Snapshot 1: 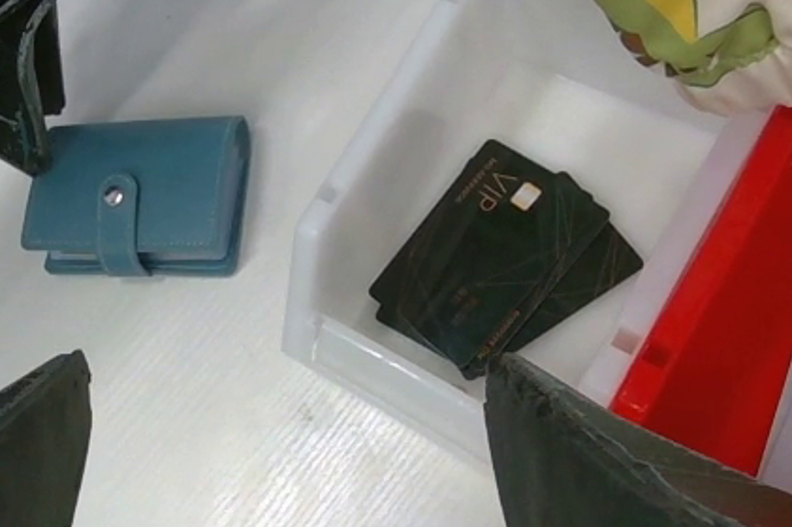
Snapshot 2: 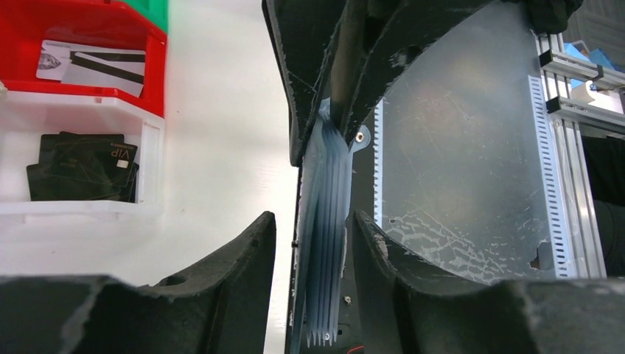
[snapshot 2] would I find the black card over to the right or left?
left
